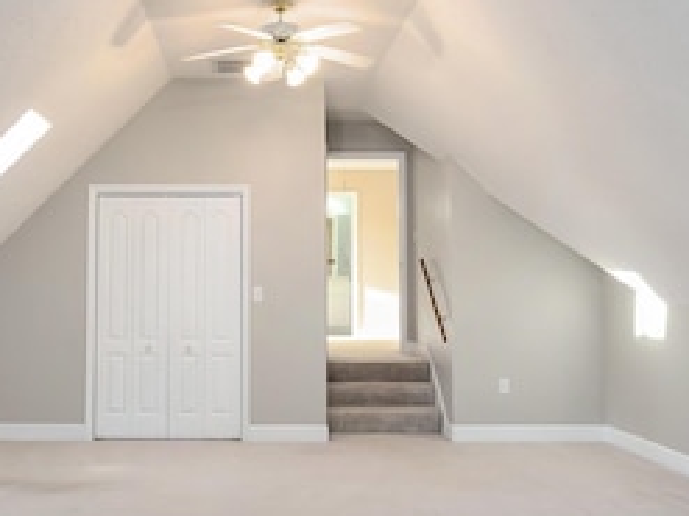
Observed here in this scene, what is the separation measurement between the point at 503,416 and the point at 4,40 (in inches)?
188

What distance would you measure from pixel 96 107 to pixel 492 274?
3.40 meters

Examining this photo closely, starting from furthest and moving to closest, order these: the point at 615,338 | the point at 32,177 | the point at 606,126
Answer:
the point at 615,338 > the point at 32,177 > the point at 606,126

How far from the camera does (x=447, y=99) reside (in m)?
5.80

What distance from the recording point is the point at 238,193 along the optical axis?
659 centimetres

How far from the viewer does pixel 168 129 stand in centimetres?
655

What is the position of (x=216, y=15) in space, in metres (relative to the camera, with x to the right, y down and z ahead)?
(-0.82, -1.51, 5.01)

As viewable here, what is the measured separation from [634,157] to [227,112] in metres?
3.31

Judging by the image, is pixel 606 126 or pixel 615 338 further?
pixel 615 338

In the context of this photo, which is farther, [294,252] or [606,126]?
[294,252]

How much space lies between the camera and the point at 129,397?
6.44 metres

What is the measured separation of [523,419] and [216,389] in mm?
2494

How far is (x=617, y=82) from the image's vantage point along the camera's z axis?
3.99m

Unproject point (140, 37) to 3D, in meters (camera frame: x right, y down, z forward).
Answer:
(-1.34, -1.44, 5.18)

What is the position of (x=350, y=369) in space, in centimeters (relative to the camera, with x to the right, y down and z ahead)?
(1, 101, 746)

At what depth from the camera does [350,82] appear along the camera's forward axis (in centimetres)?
664

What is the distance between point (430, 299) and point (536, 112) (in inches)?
125

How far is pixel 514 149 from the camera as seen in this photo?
18.5 ft

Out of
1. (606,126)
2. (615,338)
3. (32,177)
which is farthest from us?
(615,338)

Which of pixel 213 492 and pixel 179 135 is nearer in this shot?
pixel 213 492

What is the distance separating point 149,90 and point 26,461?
2943 millimetres

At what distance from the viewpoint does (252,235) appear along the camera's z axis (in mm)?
6575

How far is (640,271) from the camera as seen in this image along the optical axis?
5875 mm
